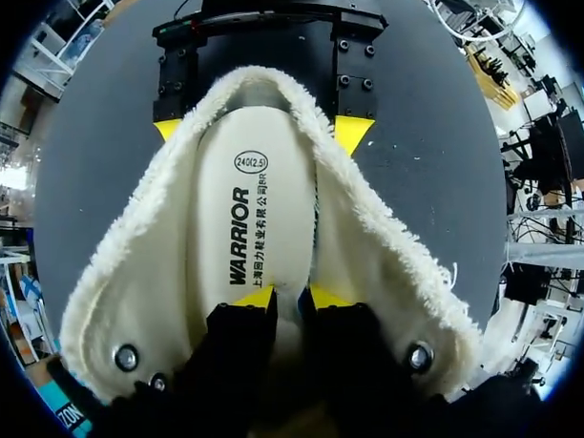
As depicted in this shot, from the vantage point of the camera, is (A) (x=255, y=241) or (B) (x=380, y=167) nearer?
(A) (x=255, y=241)

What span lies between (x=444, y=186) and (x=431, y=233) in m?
0.04

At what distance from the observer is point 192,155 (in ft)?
0.27

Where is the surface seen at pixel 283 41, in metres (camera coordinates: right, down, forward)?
(-0.007, -0.154, 0.124)

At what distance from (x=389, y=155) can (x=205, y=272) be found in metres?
0.14

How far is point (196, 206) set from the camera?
9.1 centimetres

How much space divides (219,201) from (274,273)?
4.5 cm

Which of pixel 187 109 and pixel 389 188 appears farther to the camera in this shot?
pixel 389 188

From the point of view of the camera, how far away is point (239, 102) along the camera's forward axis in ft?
0.28

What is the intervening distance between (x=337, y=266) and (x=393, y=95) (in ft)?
0.46

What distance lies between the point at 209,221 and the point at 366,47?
12.0 centimetres

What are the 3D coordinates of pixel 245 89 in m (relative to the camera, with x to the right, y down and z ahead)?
(-0.023, -0.063, 0.081)

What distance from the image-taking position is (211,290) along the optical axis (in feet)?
0.31

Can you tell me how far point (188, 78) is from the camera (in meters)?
0.08

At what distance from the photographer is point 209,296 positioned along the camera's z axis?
9.3 cm

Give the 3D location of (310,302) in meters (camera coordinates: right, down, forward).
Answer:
(0.009, 0.040, 0.090)

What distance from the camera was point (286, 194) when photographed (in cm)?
9.9

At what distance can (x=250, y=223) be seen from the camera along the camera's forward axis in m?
0.10

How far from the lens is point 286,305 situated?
0.330 ft

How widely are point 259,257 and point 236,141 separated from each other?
0.06m

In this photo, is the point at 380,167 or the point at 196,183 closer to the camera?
the point at 196,183
